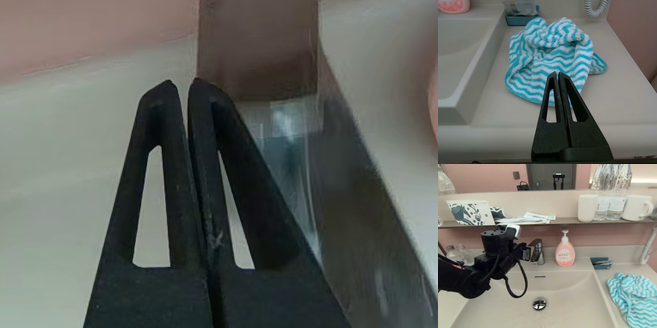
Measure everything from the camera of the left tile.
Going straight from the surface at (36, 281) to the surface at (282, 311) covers 240 mm.
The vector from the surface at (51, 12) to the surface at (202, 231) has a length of 181 mm.
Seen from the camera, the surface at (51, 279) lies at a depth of 292 mm.
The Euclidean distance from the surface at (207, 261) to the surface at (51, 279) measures 226 mm.
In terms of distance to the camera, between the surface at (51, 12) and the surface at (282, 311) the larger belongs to the surface at (51, 12).
